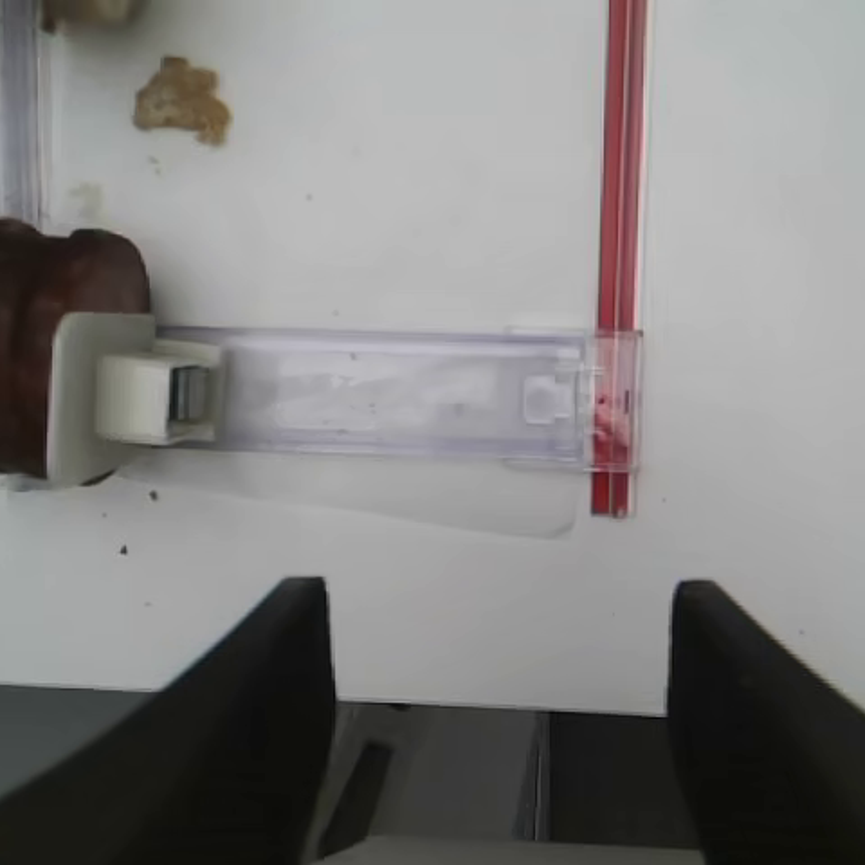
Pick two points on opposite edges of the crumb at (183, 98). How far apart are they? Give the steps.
Actual size ≈ 2.4 cm
Edge pixels: (141, 88), (227, 109)
Apparent size = √((227 − 141)² + (109 − 88)²) = 89 px
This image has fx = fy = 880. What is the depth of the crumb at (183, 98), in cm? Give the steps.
Depth = focal length × actual size / apparent size = 880 × 2.4 / 89 = 23.7 cm
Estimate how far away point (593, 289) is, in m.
0.239
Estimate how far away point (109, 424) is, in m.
0.202
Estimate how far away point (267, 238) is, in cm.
24.1
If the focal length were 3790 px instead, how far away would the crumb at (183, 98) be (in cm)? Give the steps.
Depth = focal length × actual size / apparent size = 3790 × 2.4 / 89 = 102.2 cm
